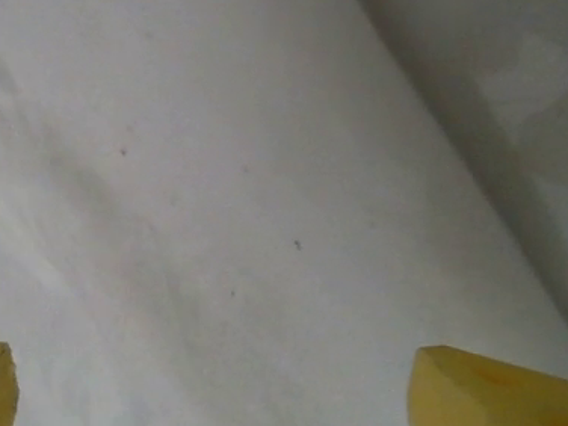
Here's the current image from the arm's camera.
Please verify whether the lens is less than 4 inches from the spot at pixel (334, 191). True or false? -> false
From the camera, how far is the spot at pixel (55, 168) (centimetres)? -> Maybe 18.2 centimetres.
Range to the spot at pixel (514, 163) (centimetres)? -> Maybe 11.1 centimetres.
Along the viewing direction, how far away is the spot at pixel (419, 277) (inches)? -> That's 5.3 inches.
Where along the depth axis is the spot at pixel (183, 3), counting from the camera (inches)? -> 4.9 inches, roughly.
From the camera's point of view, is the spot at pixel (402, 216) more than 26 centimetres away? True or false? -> false
